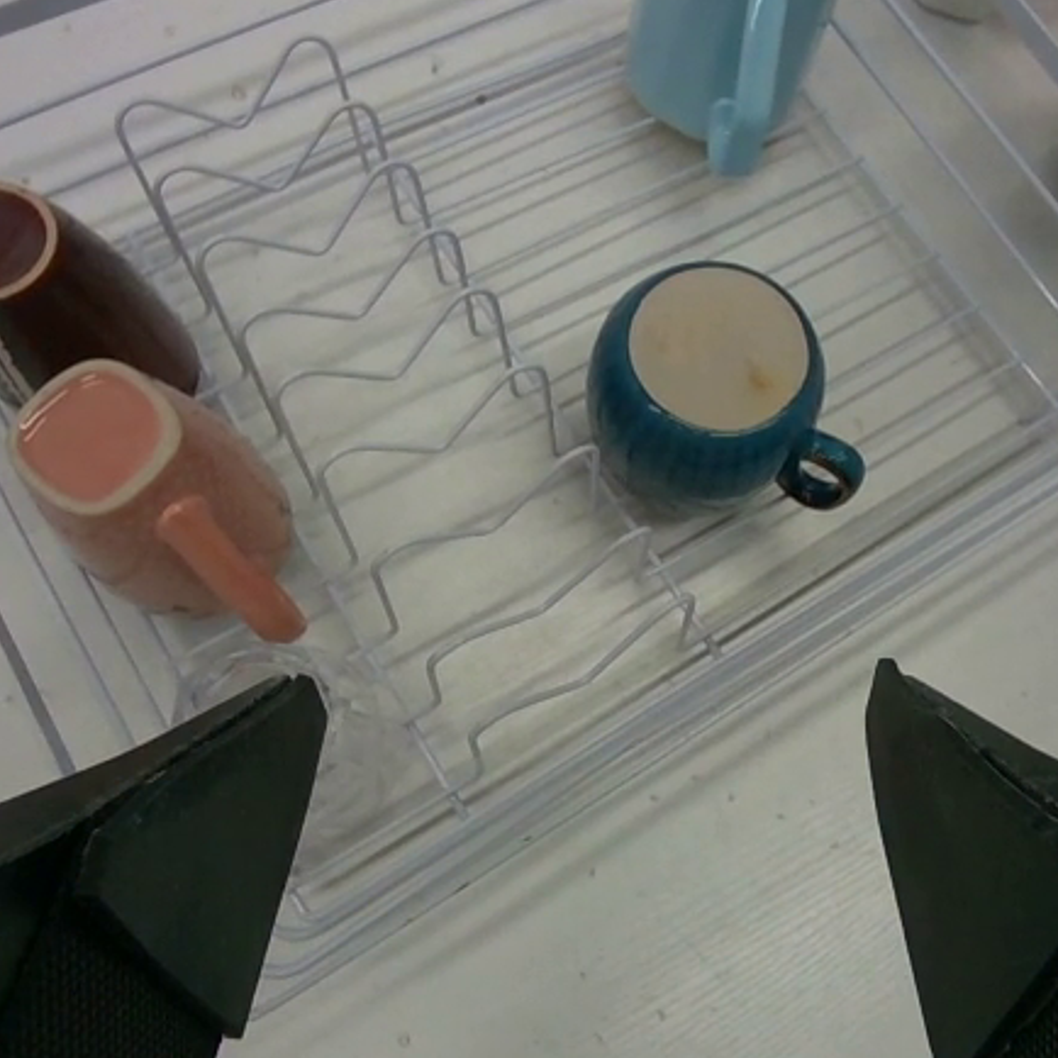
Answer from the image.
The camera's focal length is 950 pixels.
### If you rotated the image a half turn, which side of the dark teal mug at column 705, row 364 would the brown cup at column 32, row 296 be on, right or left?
right

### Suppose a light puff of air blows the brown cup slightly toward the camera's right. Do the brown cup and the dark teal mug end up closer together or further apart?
closer together

